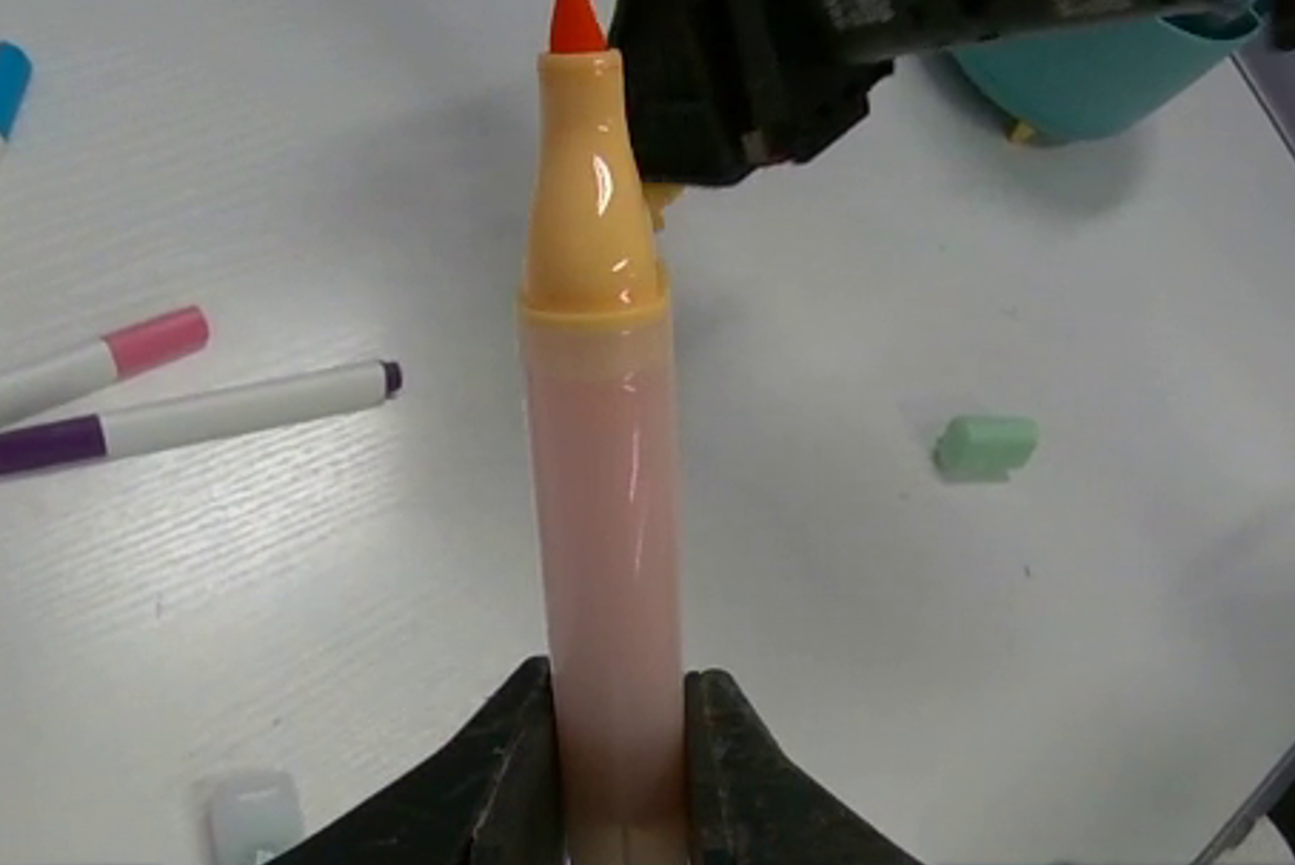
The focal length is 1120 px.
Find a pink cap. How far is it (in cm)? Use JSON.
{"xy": [172, 335], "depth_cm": 33.6}
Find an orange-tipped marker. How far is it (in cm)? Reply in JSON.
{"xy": [571, 18], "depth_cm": 10.4}
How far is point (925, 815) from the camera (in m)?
0.42
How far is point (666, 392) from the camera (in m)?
0.11
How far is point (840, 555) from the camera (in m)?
0.43
